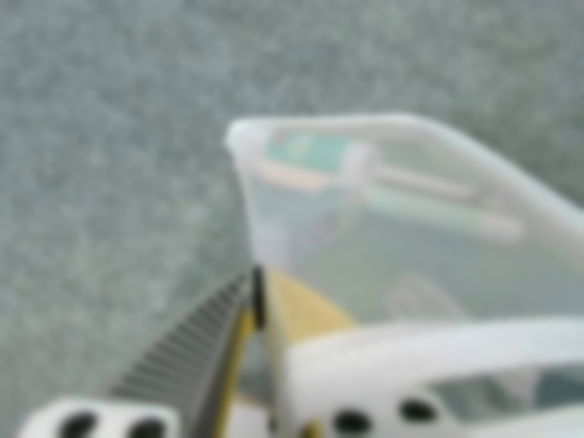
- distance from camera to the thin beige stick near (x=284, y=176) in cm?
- 19.9 centimetres from the camera.
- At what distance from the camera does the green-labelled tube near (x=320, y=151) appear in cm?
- 20.1 centimetres.
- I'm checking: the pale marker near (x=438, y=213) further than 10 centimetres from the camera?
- Yes.
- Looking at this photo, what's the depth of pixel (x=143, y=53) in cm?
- It's roughly 24.3 centimetres from the lens.
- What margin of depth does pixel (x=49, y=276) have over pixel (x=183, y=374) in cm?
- Close to 18.3 centimetres.
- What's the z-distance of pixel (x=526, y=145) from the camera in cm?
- Pixel (x=526, y=145) sits about 27.0 centimetres away.
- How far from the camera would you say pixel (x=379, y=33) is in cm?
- Depth: 25.4 centimetres.
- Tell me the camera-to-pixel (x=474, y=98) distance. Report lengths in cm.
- Depth: 26.4 centimetres.
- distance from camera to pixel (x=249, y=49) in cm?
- 24.8 centimetres, roughly.
